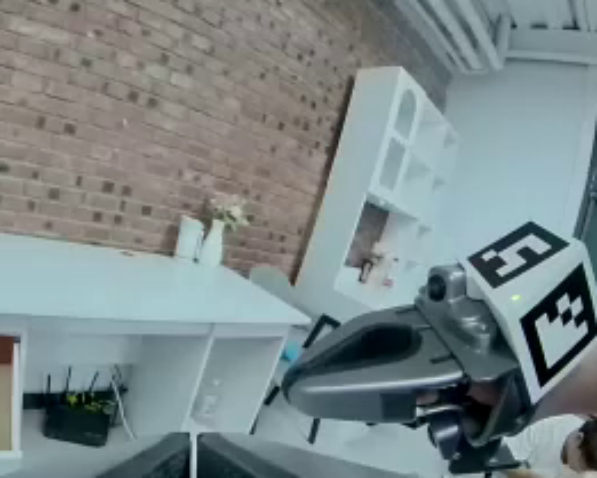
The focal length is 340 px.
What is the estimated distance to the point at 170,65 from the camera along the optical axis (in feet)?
3.921

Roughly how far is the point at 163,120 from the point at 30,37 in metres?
0.559

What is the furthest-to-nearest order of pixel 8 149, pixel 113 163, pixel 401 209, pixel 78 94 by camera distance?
1. pixel 401 209
2. pixel 113 163
3. pixel 78 94
4. pixel 8 149

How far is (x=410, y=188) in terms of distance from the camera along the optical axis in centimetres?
209.9

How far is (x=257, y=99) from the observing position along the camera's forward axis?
1.529 meters

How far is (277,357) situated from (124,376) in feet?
2.165

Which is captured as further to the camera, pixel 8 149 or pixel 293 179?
pixel 293 179

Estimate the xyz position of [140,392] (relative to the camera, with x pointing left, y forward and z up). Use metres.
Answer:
(0.582, 1.153, -0.598)

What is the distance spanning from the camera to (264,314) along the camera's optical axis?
1057 mm

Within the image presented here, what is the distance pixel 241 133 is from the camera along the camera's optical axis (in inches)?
59.41

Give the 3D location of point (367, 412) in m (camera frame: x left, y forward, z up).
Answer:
(-0.048, 0.210, -0.108)

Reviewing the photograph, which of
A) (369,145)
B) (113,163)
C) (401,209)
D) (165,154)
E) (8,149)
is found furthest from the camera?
(401,209)

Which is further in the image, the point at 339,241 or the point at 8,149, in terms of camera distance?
the point at 339,241

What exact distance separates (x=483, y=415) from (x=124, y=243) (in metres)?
1.287

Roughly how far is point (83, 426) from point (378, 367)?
1.329 m

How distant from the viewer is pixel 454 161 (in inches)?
98.72

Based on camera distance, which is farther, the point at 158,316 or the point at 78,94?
the point at 78,94

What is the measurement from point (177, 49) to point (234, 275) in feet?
3.077

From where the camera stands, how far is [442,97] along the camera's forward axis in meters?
2.887

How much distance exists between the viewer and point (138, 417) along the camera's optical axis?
1115 millimetres

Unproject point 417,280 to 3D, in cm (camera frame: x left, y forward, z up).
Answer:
(-81.0, 240.6, -26.7)

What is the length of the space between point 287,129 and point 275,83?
0.225 metres

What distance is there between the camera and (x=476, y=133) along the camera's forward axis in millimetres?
2692
